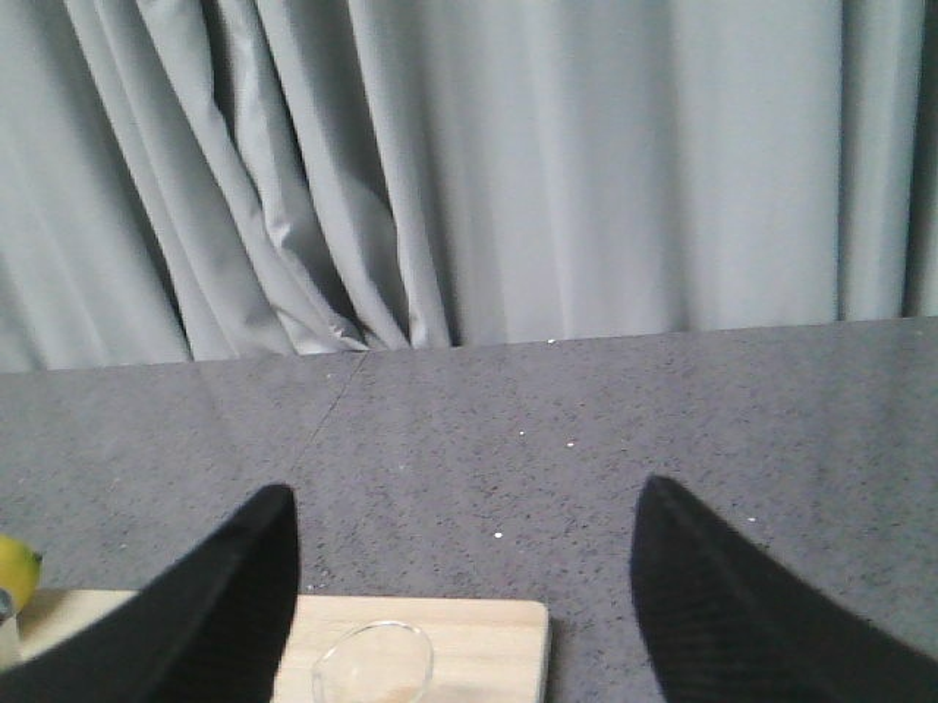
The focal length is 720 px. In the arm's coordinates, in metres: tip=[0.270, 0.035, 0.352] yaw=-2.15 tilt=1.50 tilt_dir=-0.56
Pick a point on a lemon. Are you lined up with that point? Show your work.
Lemon: at (21, 564)
Where the gripper would land if lowered vertically: below the image
Gap right in the image ≈ -0.303 m
Gap up in the image ≈ 0.237 m
Image right, in the arm's axes = (cos(yaw), sin(yaw)) = (cos(-2.15), sin(-2.15)) = (-0.547, -0.837)
Image up, in the arm's axes = (-sin(yaw), cos(yaw)) = (0.837, -0.547)
Move = gap right · image right + gap up · image up = -0.303 · (-0.547, -0.837) + 0.237 · (0.837, -0.547) = (0.364, 0.124) m
Goal = tip + move = (0.270, 0.035) + (0.364, 0.124) = (0.634, 0.159) m
Distance to move = √(0.364² + 0.124²) = 0.385 m
Lined up (within 0.02 m)? 0.385 ≥ 0.02, so no
